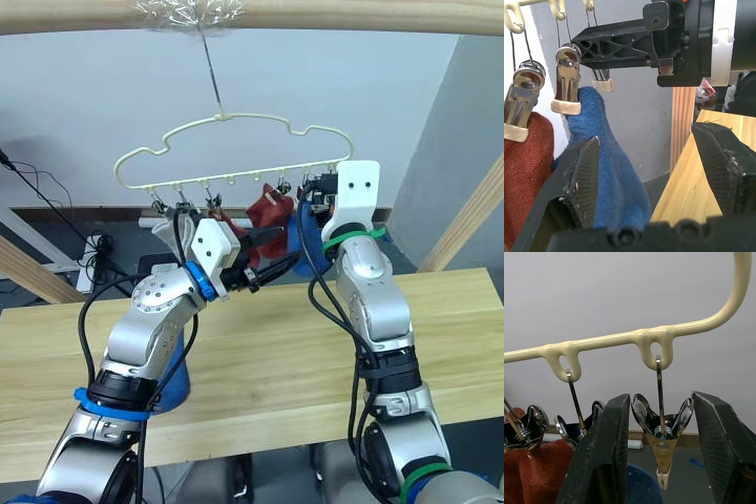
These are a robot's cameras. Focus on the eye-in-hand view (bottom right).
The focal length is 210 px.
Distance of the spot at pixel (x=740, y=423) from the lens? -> 2.7 inches.
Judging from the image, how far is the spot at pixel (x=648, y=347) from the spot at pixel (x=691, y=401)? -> 1.5 inches.
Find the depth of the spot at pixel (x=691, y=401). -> 4.3 inches.
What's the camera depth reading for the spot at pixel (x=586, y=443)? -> 2.7 inches.
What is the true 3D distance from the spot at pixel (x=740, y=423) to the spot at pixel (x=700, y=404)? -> 0.9 inches.
